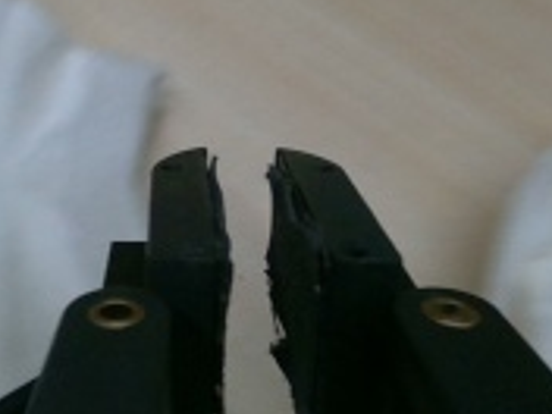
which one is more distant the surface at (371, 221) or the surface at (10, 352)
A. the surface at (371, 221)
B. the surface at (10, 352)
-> B. the surface at (10, 352)
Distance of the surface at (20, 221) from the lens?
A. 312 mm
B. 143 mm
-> B. 143 mm
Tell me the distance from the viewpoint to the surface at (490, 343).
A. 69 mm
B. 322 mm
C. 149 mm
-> A. 69 mm
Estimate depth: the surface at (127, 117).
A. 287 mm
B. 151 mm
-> B. 151 mm
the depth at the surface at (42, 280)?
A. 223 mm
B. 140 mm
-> B. 140 mm
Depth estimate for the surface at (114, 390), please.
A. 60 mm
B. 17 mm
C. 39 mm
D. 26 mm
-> A. 60 mm
